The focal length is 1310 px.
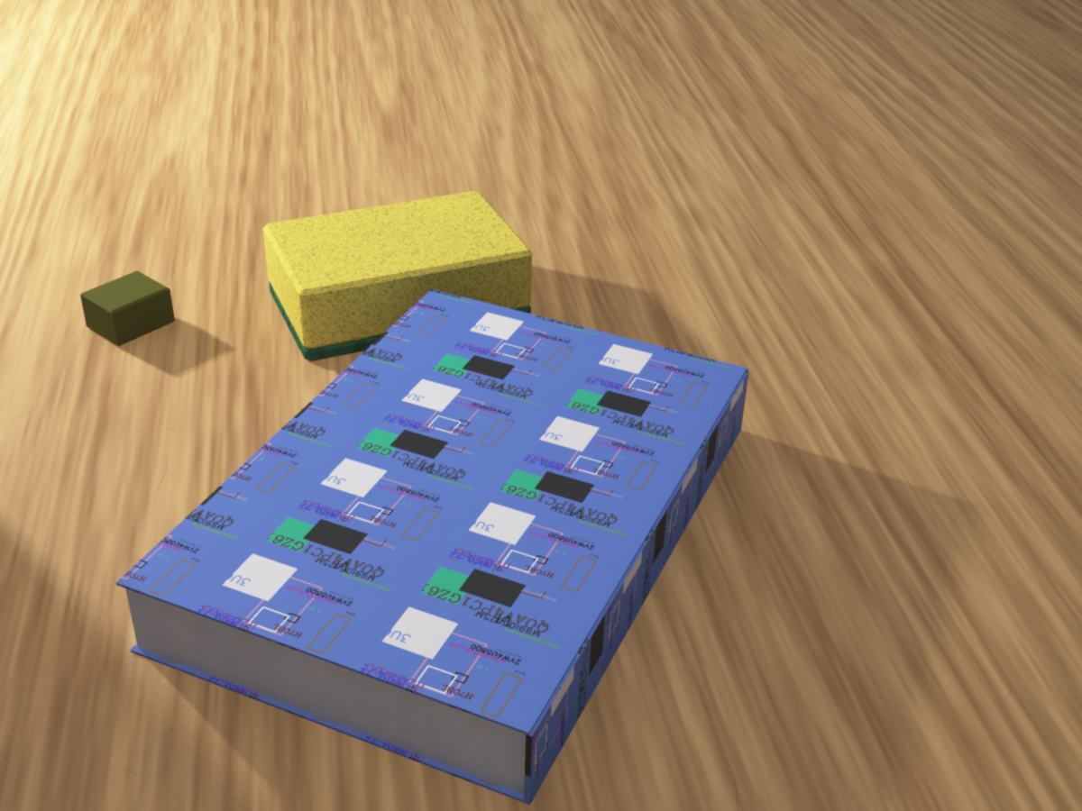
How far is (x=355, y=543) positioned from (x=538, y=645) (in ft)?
0.251

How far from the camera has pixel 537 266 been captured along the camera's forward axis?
664mm

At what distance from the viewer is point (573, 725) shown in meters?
0.412

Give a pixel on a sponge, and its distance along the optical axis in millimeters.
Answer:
[389,268], 584 millimeters

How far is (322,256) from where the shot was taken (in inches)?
23.27

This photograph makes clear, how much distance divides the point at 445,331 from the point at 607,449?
0.341 feet

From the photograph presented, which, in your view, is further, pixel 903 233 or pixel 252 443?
pixel 903 233

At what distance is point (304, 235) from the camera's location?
60.7 centimetres

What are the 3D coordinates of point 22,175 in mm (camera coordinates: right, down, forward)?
(-292, -130, 738)

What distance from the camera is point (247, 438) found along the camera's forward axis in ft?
1.759

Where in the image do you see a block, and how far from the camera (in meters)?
(127, 307), 0.586 meters

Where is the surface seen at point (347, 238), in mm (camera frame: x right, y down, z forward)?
(-89, -77, 606)

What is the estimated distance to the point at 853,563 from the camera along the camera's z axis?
48.1 centimetres

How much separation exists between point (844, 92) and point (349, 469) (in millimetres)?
541

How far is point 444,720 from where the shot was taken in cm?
38.7

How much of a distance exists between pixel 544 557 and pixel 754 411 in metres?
0.164

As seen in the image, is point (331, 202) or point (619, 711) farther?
point (331, 202)

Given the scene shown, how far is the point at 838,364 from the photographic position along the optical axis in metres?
0.594

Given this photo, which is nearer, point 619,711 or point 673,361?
point 619,711
